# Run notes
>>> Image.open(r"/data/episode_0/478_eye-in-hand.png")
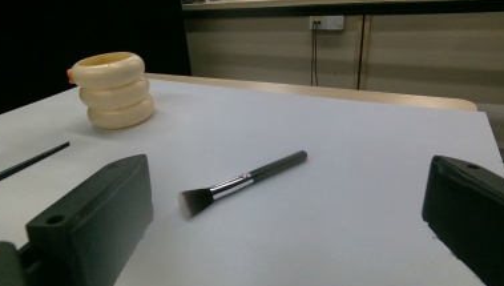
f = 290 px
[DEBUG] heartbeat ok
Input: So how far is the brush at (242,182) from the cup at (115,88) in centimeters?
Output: 25.7
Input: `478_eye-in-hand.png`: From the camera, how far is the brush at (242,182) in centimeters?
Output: 29.1
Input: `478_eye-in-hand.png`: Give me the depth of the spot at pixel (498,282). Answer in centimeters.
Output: 6.2
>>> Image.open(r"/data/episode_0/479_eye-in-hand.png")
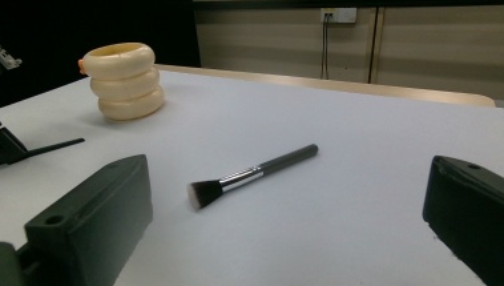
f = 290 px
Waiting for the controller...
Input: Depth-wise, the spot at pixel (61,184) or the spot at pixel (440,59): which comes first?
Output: spot at pixel (61,184)
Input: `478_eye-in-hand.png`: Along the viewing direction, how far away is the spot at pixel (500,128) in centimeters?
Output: 146.5
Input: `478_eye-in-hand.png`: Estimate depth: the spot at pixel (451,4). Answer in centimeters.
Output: 90.9
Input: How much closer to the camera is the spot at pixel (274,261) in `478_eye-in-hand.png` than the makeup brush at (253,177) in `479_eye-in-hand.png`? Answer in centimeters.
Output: 7.2
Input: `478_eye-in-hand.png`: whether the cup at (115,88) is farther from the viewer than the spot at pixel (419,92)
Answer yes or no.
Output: no
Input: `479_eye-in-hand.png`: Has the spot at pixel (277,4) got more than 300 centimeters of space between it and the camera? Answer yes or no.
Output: no
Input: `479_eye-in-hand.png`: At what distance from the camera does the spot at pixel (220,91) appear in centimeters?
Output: 52.1
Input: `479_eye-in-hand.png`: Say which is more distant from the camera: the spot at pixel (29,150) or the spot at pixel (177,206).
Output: spot at pixel (29,150)
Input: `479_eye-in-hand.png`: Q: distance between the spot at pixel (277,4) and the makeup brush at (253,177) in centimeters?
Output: 124.1
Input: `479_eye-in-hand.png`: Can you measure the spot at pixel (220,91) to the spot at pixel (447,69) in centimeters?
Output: 129.2
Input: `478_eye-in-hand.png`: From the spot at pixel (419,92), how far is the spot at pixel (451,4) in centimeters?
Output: 58.6
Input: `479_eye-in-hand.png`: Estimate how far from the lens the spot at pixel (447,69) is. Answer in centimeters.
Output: 132.5
